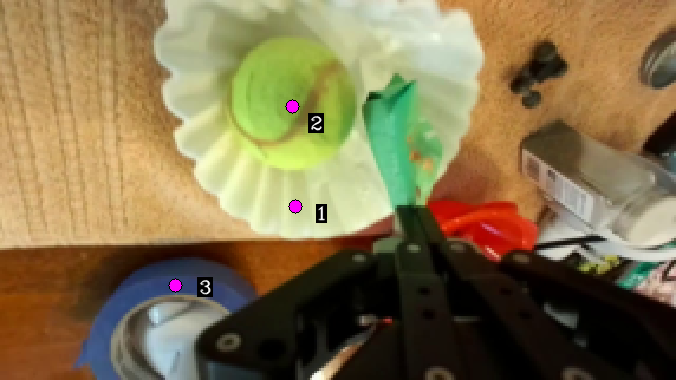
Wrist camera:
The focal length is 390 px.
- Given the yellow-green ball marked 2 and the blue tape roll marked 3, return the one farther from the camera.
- the blue tape roll
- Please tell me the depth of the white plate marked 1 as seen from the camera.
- 0.222 meters
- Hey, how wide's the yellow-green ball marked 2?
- 0.056 meters
